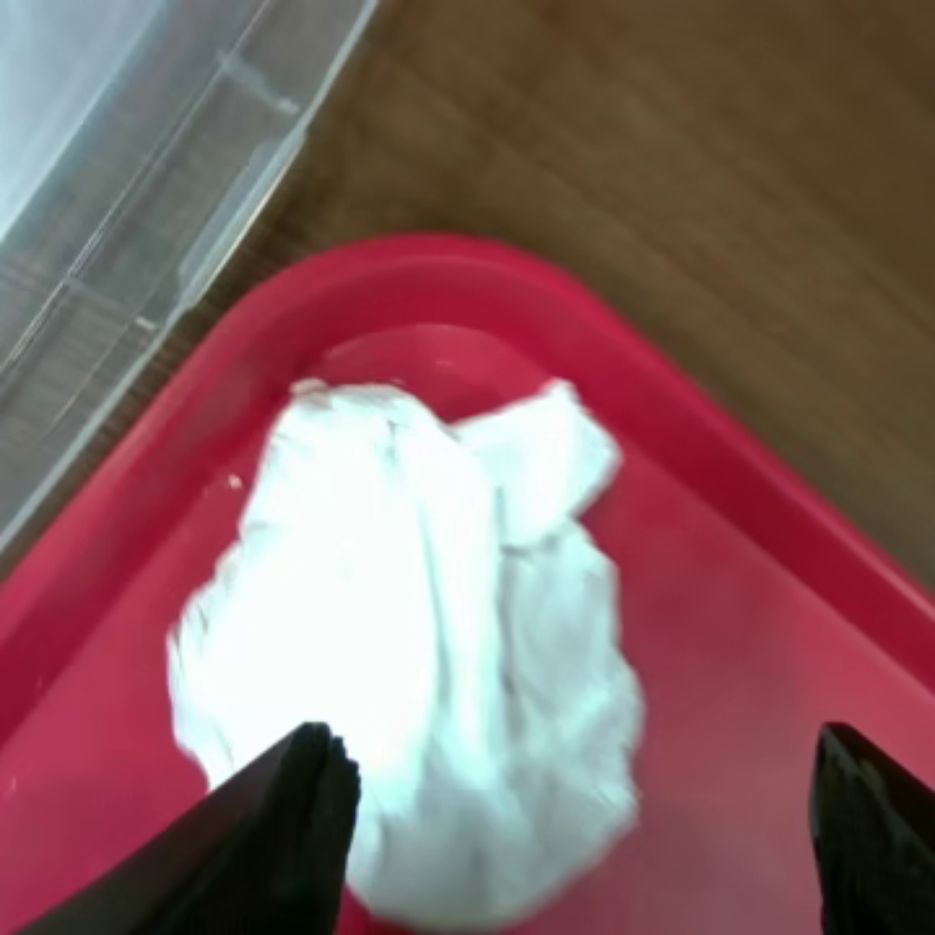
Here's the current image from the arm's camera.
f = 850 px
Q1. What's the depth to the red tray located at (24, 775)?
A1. 14.7 centimeters.

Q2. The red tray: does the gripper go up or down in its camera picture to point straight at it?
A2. Down.

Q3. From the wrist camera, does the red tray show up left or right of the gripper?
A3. Left.

